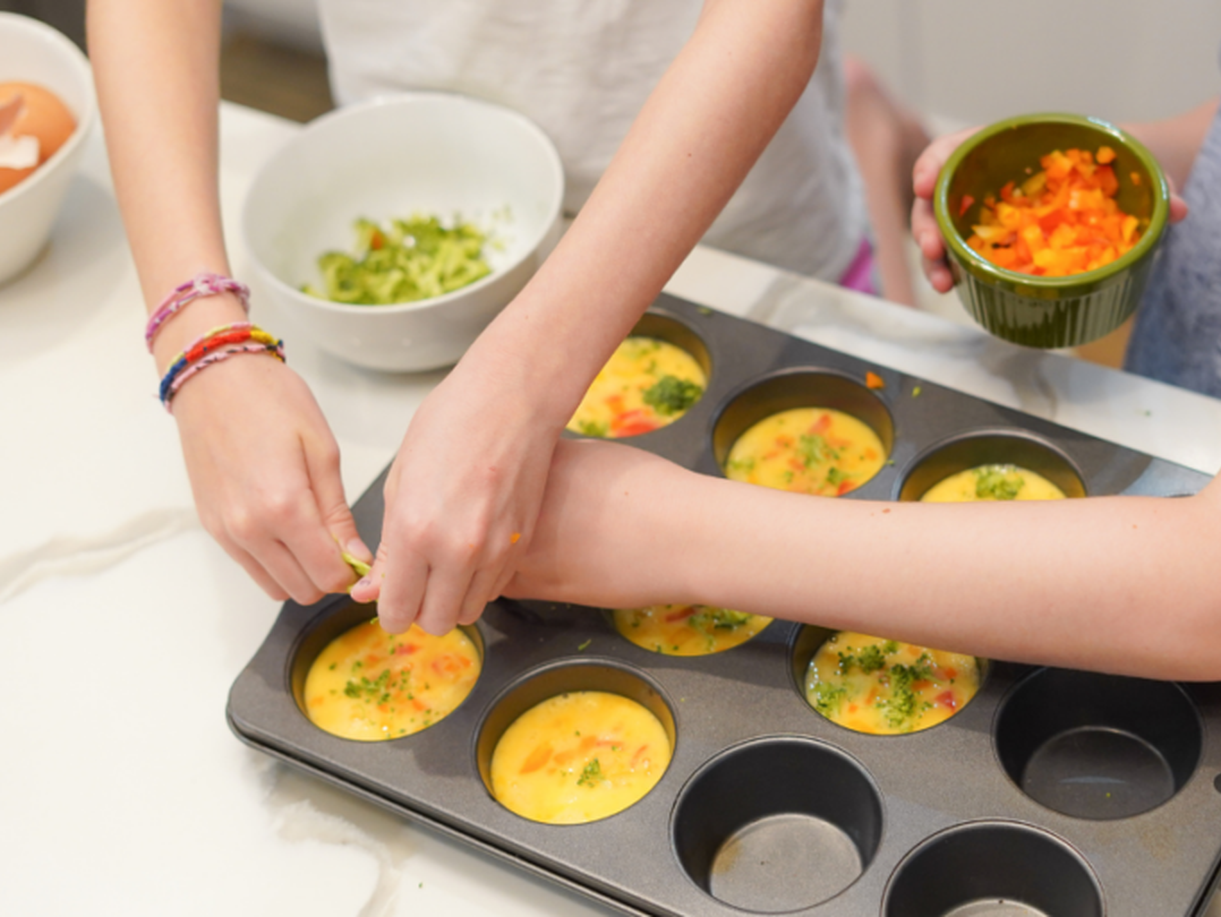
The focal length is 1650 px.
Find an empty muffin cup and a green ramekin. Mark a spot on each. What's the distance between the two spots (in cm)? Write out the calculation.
Empty muffin cup: at (1098, 742), depth ≈ 60.3 cm
Green ramekin: at (1048, 294), depth ≈ 60.0 cm
Difference in the image plane ≈ 16.4 cm
Depth difference = 60.3 - 60.0 = 0.3 cm
Distance = sqrt(difference in the image plane^2 + depth difference^2) = sqrt(16.4^2 + 0.3^2) = 16.4 cm
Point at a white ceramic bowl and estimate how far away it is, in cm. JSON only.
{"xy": [403, 185], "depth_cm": 76.4}
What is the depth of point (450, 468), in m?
0.544
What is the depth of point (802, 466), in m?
0.674
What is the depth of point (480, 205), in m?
0.765
